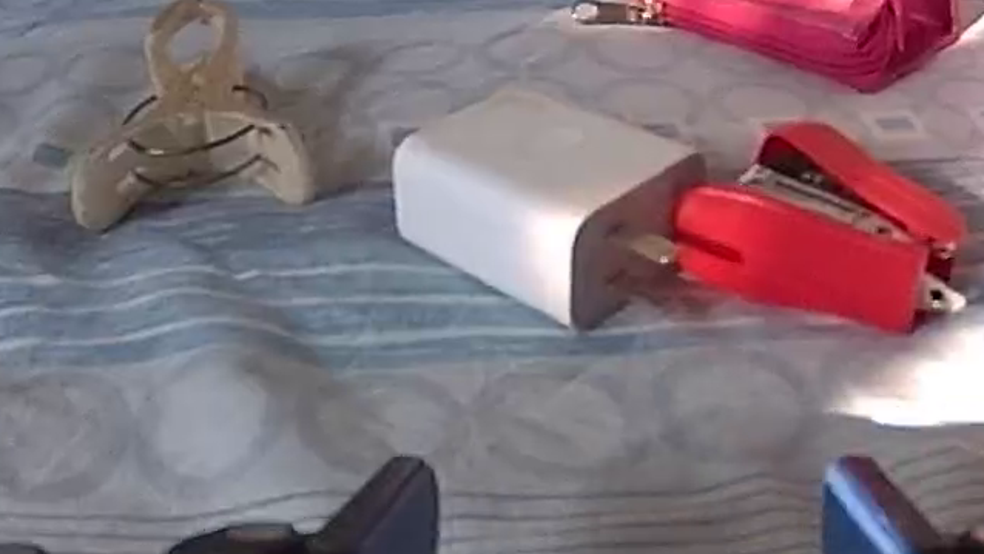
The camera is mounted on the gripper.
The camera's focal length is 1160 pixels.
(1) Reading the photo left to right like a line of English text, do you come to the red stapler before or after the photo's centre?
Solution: After
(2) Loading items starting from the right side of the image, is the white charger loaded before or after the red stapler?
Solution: After
